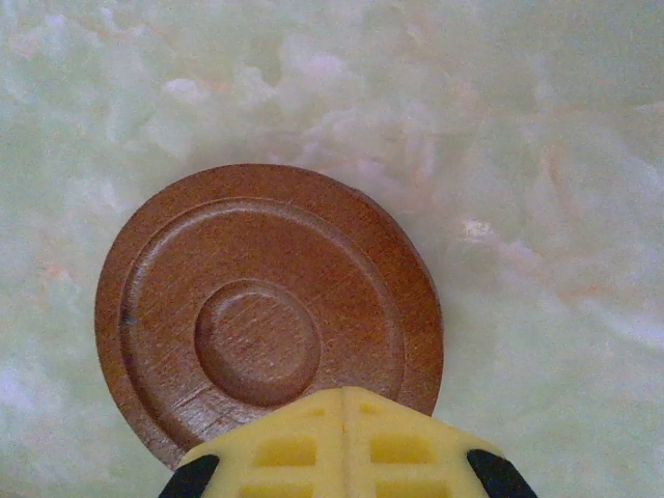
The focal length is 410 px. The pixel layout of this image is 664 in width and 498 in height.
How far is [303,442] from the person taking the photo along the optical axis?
0.233ft

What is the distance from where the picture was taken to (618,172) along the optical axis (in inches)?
4.15

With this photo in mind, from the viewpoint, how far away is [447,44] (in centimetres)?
10.7

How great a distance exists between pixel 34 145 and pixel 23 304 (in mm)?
58

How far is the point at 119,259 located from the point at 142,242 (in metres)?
0.01

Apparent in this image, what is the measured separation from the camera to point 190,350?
125mm

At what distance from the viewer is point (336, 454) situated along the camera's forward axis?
0.06 metres

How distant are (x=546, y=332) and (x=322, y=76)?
0.10 meters

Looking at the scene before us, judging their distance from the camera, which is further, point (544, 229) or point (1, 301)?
point (1, 301)

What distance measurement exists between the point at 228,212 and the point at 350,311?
0.145 feet

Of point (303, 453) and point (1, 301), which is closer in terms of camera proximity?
point (303, 453)

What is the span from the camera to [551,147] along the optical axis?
0.352 feet

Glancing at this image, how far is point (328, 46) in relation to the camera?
0.371 feet

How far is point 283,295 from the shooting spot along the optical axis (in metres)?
0.12

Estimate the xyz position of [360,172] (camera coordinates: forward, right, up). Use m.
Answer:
(0.117, 0.007, 0.022)

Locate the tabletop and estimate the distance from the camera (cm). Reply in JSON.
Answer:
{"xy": [540, 156], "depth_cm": 10.8}

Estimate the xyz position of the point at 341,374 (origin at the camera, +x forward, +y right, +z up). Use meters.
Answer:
(0.119, 0.002, -0.036)

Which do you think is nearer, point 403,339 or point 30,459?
point 403,339

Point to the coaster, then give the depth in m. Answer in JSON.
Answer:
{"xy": [268, 330], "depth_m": 0.123}
